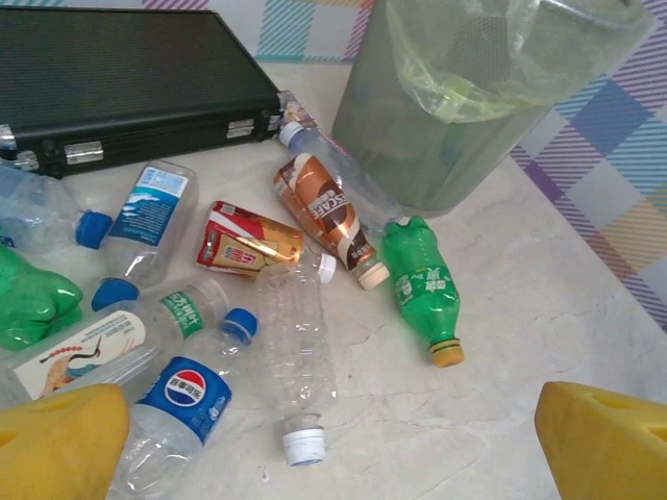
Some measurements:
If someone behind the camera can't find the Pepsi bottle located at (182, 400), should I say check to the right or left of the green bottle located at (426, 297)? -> left
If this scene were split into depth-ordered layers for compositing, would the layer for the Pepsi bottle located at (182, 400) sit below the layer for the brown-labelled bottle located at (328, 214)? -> no
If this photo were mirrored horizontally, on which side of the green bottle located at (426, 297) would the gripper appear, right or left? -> right
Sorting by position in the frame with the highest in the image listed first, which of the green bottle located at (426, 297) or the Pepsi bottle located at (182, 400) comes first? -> the green bottle
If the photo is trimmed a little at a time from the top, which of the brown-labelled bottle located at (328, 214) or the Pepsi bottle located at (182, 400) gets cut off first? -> the brown-labelled bottle
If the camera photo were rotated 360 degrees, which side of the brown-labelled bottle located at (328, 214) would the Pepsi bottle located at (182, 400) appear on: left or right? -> left
